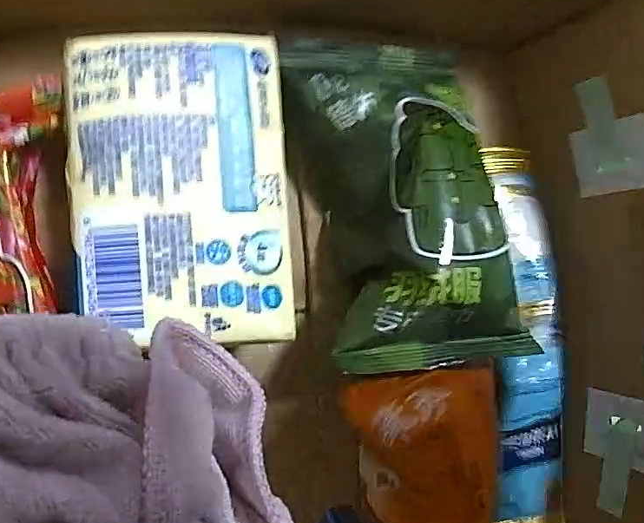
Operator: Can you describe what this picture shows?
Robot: A view into a cardboard box holding a pale yellow pack, a green packet, an orange packet, blue and red packaging, and a soft lilac cloth.
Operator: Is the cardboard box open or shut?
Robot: Open
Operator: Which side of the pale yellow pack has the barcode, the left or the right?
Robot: The left side
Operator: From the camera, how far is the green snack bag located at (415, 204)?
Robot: 18.3 cm
